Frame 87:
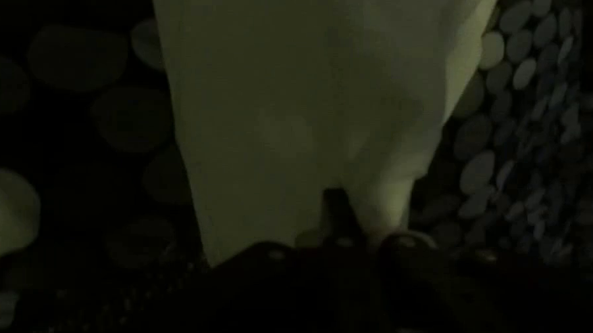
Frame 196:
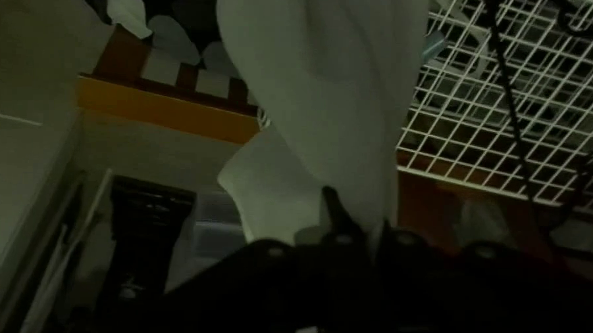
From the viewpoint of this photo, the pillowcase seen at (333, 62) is 6.3 inches away.
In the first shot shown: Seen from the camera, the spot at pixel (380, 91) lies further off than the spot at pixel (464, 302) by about 2.3 inches.
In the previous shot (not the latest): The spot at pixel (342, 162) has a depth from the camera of 6.5 inches.
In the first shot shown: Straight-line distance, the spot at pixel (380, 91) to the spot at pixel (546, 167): 18.5 inches.
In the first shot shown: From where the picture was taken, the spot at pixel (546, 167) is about 21.9 inches away.
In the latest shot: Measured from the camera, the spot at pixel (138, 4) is 33.8 inches away.
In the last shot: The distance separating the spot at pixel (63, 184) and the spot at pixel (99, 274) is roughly 17.8 inches.
